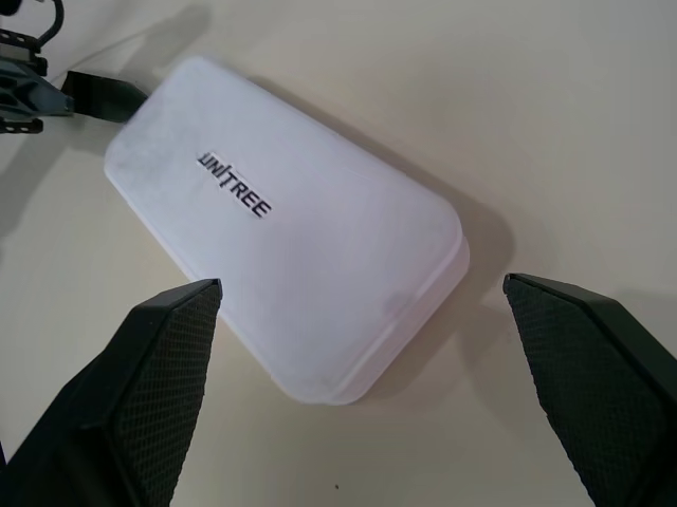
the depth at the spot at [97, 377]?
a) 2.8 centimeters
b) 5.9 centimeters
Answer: b) 5.9 centimeters
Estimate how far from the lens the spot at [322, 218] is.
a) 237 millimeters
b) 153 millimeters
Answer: b) 153 millimeters
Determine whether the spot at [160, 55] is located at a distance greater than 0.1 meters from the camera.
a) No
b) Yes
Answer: b) Yes
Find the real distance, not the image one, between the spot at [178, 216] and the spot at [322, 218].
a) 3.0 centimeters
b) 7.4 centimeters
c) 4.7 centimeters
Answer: b) 7.4 centimeters
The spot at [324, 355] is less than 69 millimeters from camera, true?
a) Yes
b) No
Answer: b) No
